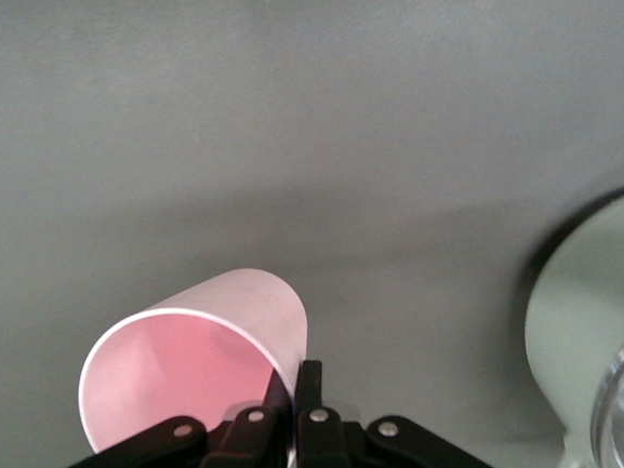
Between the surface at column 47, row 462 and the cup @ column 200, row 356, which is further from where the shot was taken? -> That would be the surface at column 47, row 462.
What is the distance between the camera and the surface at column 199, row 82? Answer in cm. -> I'd say 33.3 centimeters.
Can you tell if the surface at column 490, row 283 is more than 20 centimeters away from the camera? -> Yes
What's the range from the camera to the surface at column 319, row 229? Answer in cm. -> 36.7 centimeters.
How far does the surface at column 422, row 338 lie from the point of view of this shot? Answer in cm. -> I'd say 39.7 centimeters.
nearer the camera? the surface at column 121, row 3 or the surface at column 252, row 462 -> Closer: the surface at column 252, row 462
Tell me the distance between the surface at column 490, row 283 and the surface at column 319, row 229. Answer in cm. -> Straight line: 16.1 centimeters.
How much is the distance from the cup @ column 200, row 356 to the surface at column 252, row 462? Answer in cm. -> They're about 11.8 centimeters apart.
